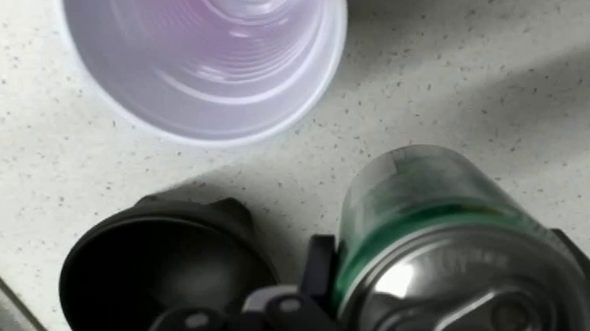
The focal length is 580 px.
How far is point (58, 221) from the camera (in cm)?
36.5
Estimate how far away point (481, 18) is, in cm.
29.8
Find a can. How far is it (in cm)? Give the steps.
Pixel: (461, 288)
Endpoints: (338, 267), (578, 267)
Size in the image = 578 - 338 = 240 px
Real size ~ 5.0 cm
Distance = focal length * real size / size in the image = 580 * 5.0 / 240 = 12.1 cm
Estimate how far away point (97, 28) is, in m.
0.20
